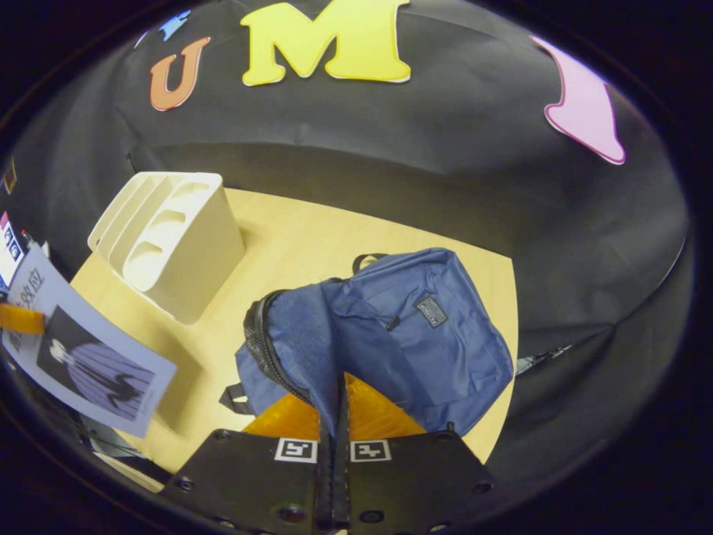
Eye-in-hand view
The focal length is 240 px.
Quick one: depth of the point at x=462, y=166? 386mm
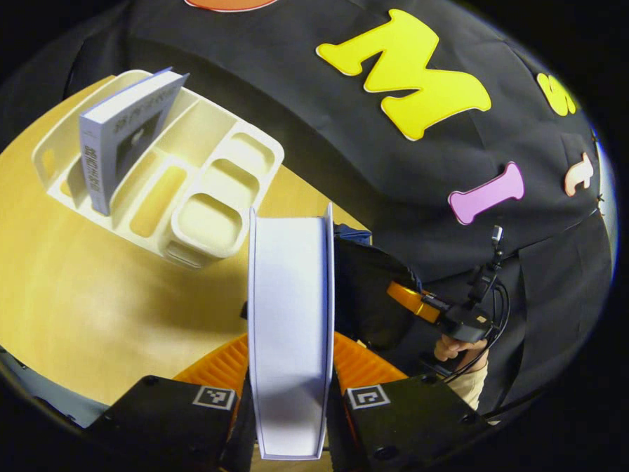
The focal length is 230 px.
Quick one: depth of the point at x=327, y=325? 99mm
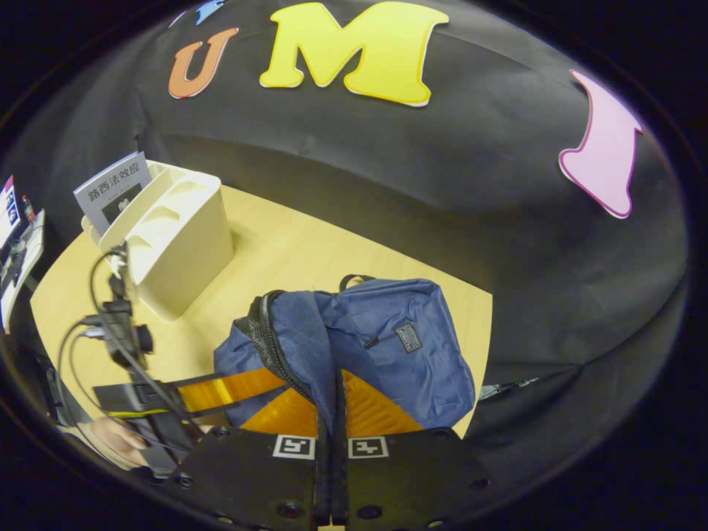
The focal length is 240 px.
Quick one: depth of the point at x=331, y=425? 81mm
